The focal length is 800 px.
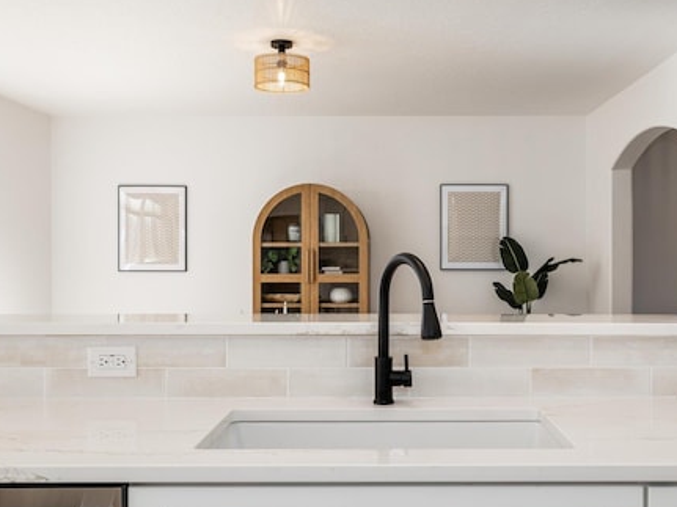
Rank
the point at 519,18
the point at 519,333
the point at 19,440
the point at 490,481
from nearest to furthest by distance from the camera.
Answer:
1. the point at 490,481
2. the point at 19,440
3. the point at 519,333
4. the point at 519,18

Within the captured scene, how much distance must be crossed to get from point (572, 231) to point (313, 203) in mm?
2176

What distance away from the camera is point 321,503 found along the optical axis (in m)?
1.26

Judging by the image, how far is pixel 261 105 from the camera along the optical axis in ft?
20.9

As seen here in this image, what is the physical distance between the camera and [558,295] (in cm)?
658

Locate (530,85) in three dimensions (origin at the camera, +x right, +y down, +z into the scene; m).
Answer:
(1.31, -1.15, 5.41)

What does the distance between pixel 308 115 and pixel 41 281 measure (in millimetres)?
2597

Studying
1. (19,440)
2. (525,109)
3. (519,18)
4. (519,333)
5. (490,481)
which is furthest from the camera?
(525,109)

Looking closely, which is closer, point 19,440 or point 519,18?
point 19,440

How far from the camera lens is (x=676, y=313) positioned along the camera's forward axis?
6.23 meters

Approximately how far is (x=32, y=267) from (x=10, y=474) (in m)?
5.72

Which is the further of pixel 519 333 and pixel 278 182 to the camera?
pixel 278 182

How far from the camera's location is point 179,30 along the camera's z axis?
427 centimetres

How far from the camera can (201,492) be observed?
4.18ft

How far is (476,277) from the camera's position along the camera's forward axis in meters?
6.67

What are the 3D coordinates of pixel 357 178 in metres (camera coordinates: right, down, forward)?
(0.16, -0.63, 6.76)

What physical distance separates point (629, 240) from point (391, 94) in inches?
80.7

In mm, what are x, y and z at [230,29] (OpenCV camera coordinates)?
(-557, -1163, 4223)

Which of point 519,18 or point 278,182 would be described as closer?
point 519,18

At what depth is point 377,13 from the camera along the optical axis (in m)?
3.89

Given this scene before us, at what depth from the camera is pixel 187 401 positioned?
1.85m

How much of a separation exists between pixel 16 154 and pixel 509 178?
155 inches

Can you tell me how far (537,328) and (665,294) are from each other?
4.78 metres
